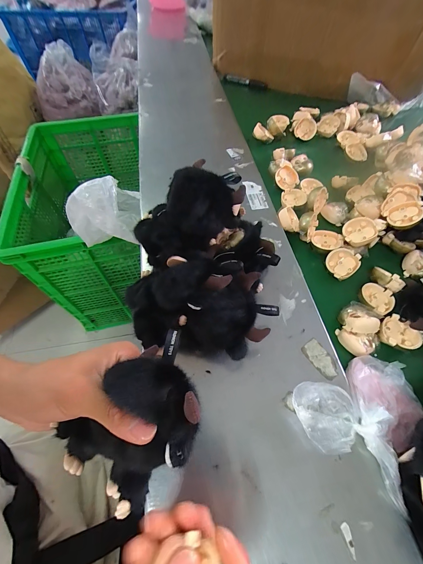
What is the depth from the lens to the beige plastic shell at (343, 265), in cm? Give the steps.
Edges: (354, 250), (330, 274)
Physical size parallel to the image plane ≈ 5.3 cm
Apparent size = √((354 - 330)² + (274 - 250)²) = 34 px
Focal length ≈ 260 px
Distance = focal length × physical size / apparent size = 260 × 5.3 / 34 = 40.5 cm
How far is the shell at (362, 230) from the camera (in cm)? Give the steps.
Edges: (341, 232), (378, 232)
Physical size parallel to the image plane ≈ 6.0 cm
Apparent size = 378 - 341 = 37 px
Distance = focal length × physical size / apparent size = 260 × 6.0 / 37 = 42.2 cm
